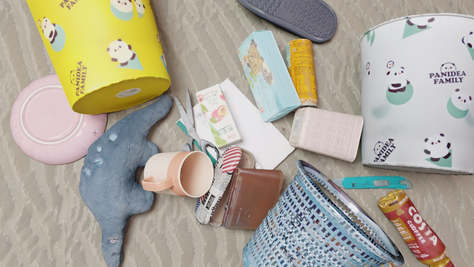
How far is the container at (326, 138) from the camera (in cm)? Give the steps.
Endpoints: (292, 124), (360, 139)
True size ~ 13.6 cm
Size in the image = sqrt((360 - 292)**2 + (139 - 124)**2) = 70 px
Focal length ~ 340 px
Depth = focal length * true size / size in the image = 340 * 13.6 / 70 = 66.1 cm
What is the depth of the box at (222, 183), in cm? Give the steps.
Endpoints: (248, 151), (195, 218)
True size ~ 16.1 cm
Size in the image = sqrt((248 - 195)**2 + (218 - 151)**2) = 85 px
Depth = focal length * true size / size in the image = 340 * 16.1 / 85 = 64.4 cm
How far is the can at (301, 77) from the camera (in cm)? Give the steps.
Endpoints: (298, 38), (304, 106)
True size ~ 14.3 cm
Size in the image = sqrt((304 - 298)**2 + (106 - 38)**2) = 68 px
Depth = focal length * true size / size in the image = 340 * 14.3 / 68 = 71.5 cm
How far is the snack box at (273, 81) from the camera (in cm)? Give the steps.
Endpoints: (250, 33), (283, 116)
True size ~ 18.2 cm
Size in the image = sqrt((283 - 250)**2 + (116 - 33)**2) = 89 px
Depth = focal length * true size / size in the image = 340 * 18.2 / 89 = 69.5 cm
